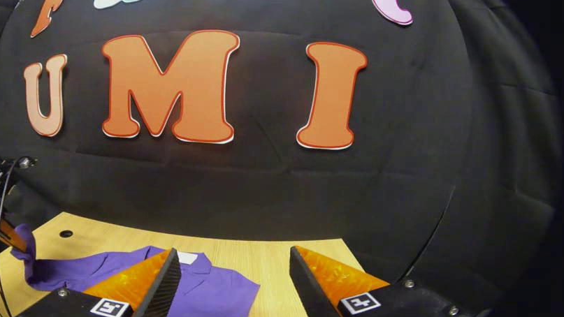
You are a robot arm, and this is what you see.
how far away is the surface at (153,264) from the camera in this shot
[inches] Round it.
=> Approx. 4 inches
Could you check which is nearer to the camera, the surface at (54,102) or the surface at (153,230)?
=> The surface at (54,102)
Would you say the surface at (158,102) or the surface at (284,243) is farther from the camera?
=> The surface at (284,243)
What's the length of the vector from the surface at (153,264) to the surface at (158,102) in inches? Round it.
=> Approx. 19 inches
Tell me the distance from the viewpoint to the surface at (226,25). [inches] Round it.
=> Approx. 17 inches
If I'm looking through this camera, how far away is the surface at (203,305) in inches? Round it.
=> Approx. 15 inches
